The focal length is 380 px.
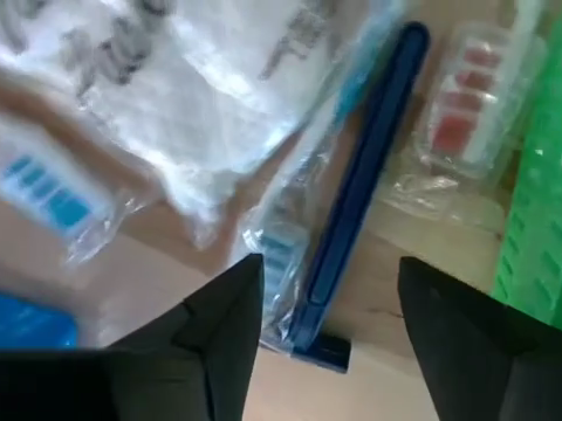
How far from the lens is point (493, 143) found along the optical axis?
4.27 inches

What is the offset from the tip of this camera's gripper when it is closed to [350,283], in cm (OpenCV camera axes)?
(0.9, 0.6, 2.6)

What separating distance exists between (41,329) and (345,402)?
0.124 meters

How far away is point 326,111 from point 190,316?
68mm

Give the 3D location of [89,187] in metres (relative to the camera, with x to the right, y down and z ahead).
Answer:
(-0.064, -0.008, 0.131)

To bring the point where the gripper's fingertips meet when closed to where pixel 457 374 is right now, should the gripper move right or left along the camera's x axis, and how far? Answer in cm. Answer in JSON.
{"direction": "right", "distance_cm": 1.9}

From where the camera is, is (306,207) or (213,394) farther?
(306,207)

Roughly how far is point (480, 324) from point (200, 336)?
4.9 centimetres

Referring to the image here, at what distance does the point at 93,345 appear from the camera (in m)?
0.164

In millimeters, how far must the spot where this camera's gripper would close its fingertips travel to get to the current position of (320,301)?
21

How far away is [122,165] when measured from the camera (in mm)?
134

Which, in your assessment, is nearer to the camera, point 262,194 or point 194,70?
point 194,70

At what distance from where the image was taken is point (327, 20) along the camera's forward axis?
0.300 ft

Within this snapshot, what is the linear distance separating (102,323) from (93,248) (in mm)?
35

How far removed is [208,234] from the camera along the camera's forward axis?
13.7 cm

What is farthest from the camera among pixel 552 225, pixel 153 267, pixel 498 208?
pixel 153 267

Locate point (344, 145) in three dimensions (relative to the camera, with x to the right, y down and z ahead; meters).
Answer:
(0.020, -0.020, 0.118)

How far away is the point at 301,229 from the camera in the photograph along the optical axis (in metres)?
0.126

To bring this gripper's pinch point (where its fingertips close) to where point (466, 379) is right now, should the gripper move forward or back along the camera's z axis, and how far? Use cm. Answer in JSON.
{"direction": "back", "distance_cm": 3.9}

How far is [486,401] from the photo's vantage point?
6.4 centimetres

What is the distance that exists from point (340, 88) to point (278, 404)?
5.05 inches

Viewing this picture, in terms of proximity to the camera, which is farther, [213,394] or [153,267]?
[153,267]

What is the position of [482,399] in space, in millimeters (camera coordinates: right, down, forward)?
(36, 34, 65)

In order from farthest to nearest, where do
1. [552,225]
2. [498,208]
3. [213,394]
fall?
[498,208], [552,225], [213,394]

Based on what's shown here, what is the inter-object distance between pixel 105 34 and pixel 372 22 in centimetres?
6.7

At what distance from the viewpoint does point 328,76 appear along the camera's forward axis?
97mm

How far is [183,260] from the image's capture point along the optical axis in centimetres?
14.3
